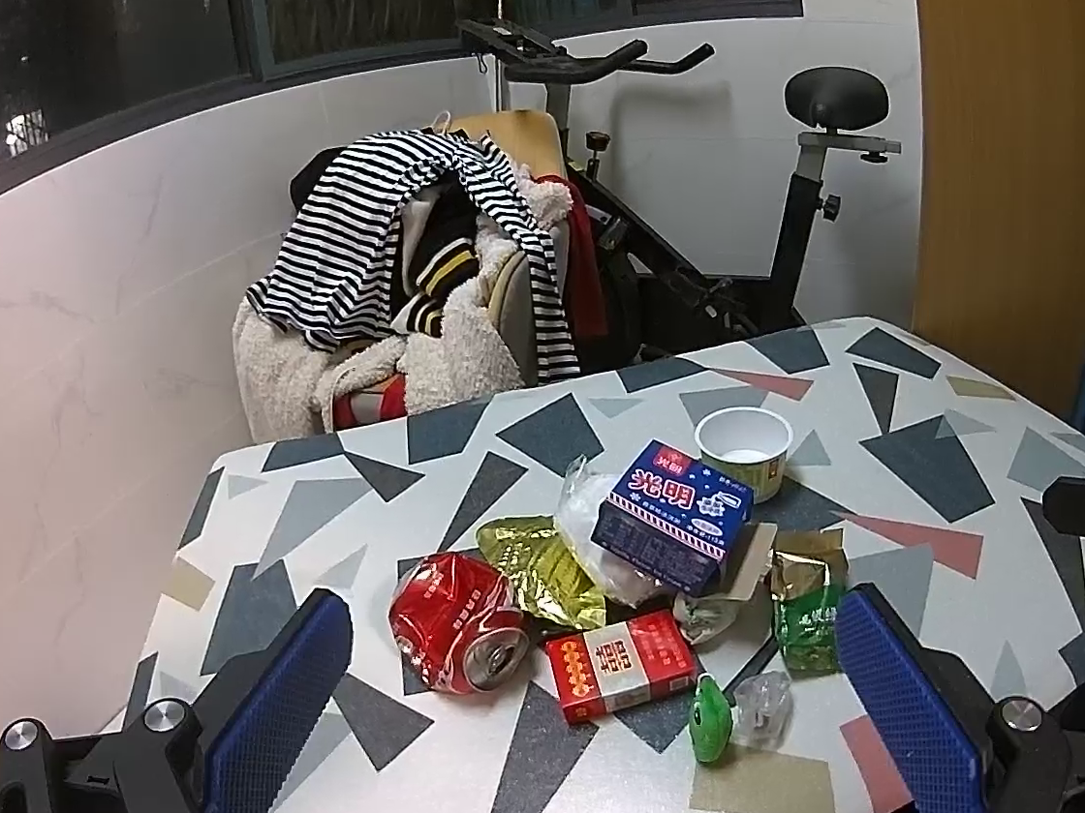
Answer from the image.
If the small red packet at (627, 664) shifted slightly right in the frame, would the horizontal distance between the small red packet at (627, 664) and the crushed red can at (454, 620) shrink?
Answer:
no
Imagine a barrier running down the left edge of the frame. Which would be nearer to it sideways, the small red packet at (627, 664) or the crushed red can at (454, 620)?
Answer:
the crushed red can
